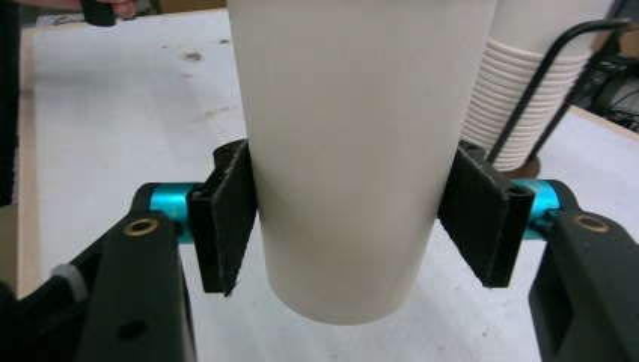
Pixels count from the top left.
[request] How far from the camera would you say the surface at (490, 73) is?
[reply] 22.7 cm
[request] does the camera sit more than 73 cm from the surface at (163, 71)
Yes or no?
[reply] no
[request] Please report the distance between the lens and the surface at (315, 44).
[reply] 6.3 cm
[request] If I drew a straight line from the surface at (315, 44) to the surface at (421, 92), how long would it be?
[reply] 2.4 cm
